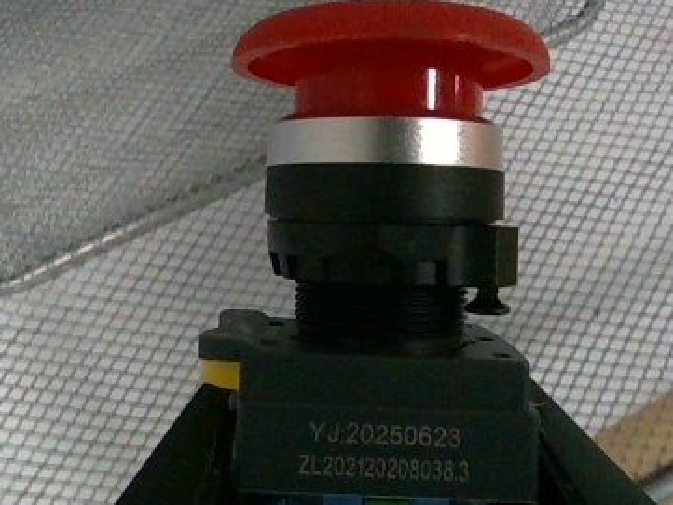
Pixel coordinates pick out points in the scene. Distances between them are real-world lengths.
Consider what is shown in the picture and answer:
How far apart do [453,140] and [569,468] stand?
3.7 cm

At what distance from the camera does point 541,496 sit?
8.3 cm

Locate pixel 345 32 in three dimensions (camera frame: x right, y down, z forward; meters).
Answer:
(0.001, -0.023, 0.076)

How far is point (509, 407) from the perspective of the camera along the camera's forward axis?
0.077 metres

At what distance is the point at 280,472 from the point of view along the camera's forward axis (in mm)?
76

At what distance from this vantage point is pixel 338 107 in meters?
0.083

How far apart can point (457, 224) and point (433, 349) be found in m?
0.014

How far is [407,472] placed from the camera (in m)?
0.076

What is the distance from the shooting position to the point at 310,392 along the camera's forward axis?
77 mm

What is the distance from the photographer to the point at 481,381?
78 millimetres

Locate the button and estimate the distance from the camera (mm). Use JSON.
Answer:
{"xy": [383, 295], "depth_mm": 81}

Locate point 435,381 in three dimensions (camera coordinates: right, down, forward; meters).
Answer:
(0.010, 0.013, 0.077)

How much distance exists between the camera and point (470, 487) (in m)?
0.076
